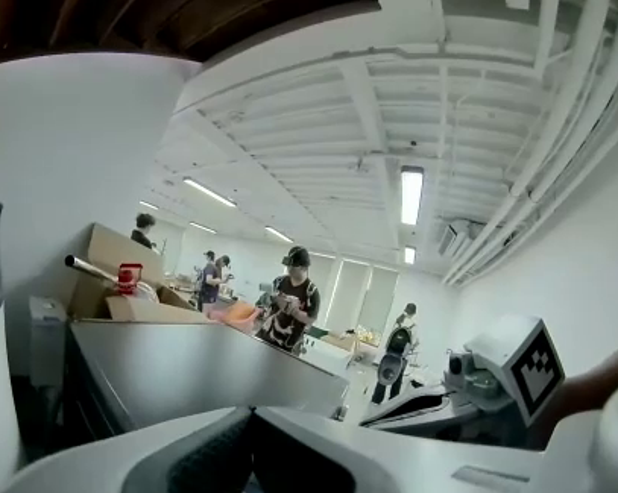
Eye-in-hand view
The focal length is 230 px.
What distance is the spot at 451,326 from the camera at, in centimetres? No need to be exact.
428 centimetres
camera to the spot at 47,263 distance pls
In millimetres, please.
758 millimetres
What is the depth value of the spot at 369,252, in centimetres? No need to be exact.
499 centimetres
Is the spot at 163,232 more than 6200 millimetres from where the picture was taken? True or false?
false
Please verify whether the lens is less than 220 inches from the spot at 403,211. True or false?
true
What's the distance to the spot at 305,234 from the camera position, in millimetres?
5393 millimetres
